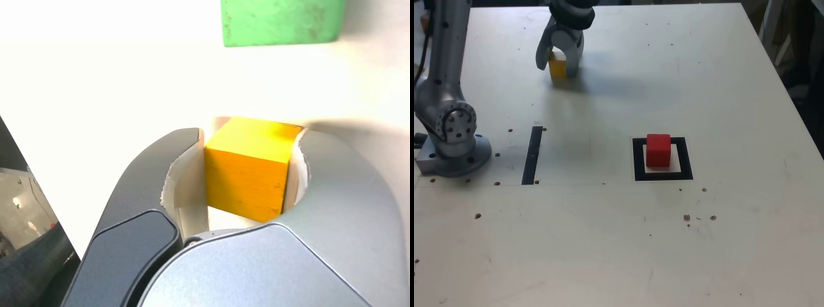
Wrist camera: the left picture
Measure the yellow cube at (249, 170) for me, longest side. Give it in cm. 5.0
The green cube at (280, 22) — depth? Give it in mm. 83
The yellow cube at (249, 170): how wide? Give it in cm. 3.6
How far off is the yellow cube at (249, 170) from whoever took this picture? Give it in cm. 10.4
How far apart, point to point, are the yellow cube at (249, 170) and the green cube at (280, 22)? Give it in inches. 2.2
